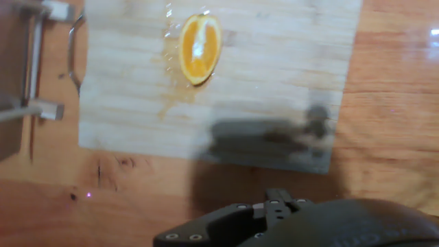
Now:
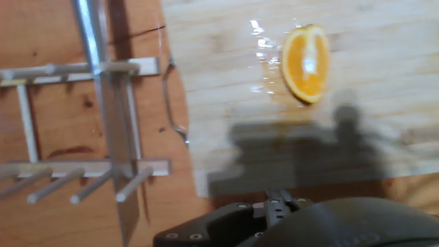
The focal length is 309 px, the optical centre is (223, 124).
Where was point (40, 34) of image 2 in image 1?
out of view
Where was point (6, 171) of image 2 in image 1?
out of view
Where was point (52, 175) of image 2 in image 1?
out of view
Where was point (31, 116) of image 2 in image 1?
out of view
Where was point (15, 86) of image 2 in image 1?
out of view
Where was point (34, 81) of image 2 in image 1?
out of view
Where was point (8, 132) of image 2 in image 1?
out of view
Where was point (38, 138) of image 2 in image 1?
out of view
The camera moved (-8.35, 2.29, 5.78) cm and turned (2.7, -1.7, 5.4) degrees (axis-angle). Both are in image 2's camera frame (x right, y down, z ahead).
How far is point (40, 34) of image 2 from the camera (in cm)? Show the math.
Same point in image 1: out of view, so can't triangulate
Depth ≈ 37.8 cm
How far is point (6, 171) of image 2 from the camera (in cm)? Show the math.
Same point in image 1: out of view, so can't triangulate
Depth ≈ 37.1 cm
